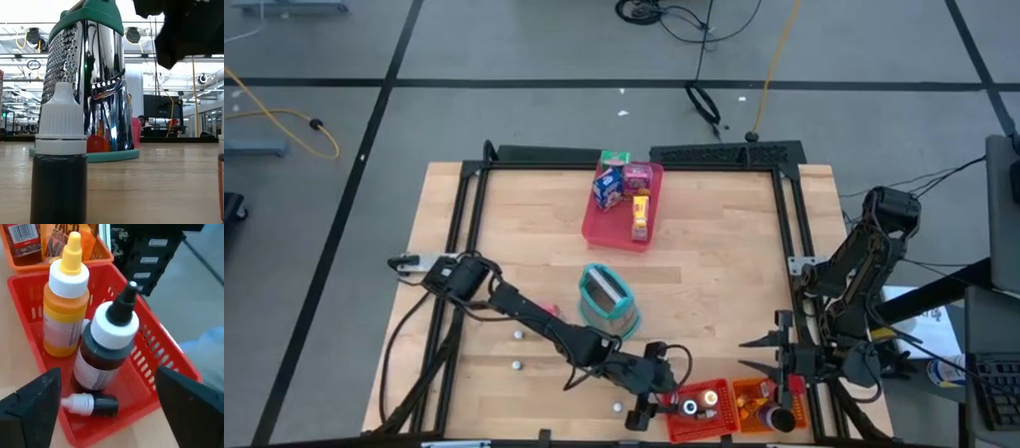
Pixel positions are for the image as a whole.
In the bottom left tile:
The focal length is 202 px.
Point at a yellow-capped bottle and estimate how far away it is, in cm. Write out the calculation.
Position in the image: (64, 302)
Opposite edges: (43, 294), (89, 295)
Span in pixels = sqrt((89 - 43)^2 + (295 - 294)^2) = 46 px
Actual span: about 3.3 cm
Depth = focal length * actual span / span in pixels = 202 * 3.3 / 46 = 14.5 cm
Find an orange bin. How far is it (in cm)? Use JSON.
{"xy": [51, 246], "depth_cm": 22.8}
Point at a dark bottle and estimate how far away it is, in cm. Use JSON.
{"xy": [106, 345], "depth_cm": 12.2}
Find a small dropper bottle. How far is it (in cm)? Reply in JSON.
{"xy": [90, 404], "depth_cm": 15.9}
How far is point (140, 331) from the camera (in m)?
0.199
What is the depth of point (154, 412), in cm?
19.2
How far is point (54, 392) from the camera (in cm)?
8.9
